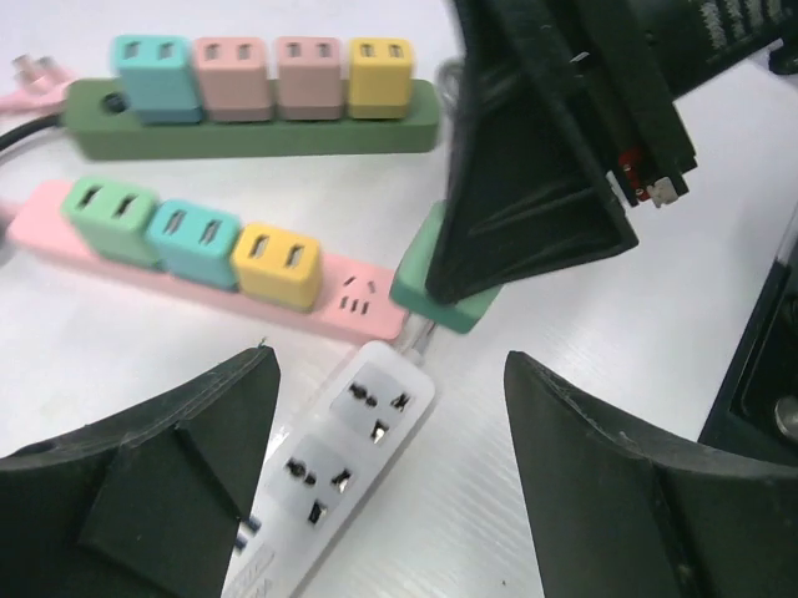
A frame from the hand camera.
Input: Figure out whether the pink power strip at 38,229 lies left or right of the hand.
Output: Left.
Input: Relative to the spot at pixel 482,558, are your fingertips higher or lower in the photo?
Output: Higher.
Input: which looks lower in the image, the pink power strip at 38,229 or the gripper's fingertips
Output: The gripper's fingertips.
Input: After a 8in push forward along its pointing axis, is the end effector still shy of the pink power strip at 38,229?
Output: No.
